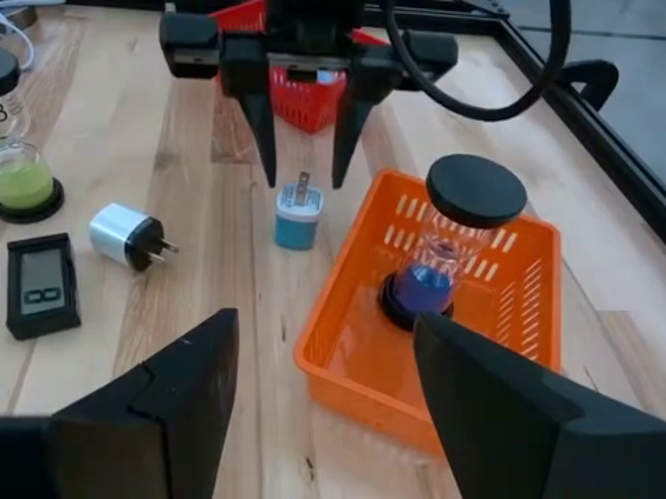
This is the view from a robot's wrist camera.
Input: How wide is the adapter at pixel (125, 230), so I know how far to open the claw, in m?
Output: 0.045
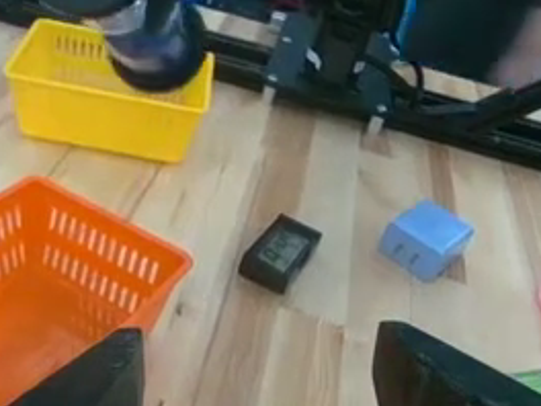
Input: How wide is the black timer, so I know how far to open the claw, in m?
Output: 0.034
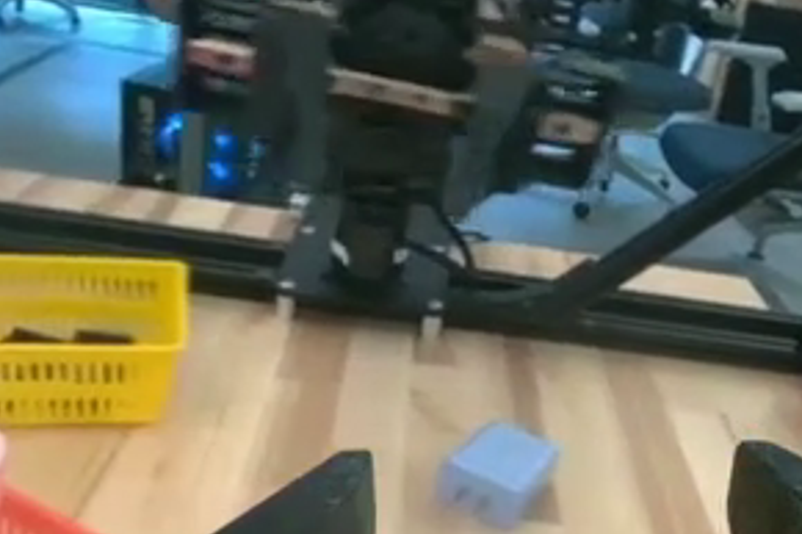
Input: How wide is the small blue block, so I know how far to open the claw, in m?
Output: 0.052
